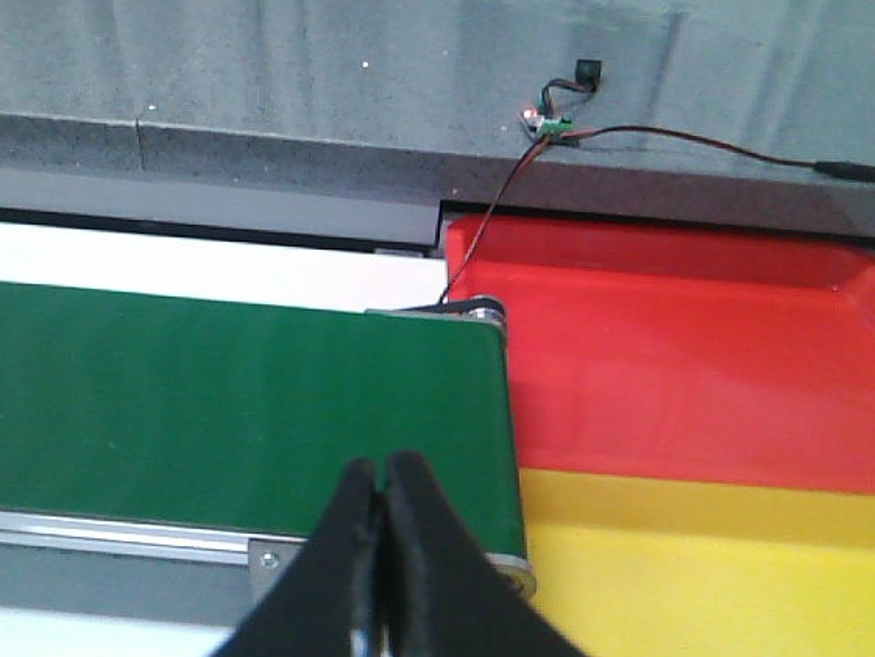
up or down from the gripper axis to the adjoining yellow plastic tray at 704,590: Down.
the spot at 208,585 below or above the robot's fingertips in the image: Below.
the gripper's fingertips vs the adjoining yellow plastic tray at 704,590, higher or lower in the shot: Higher.
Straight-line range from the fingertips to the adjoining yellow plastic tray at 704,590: 0.319 metres.
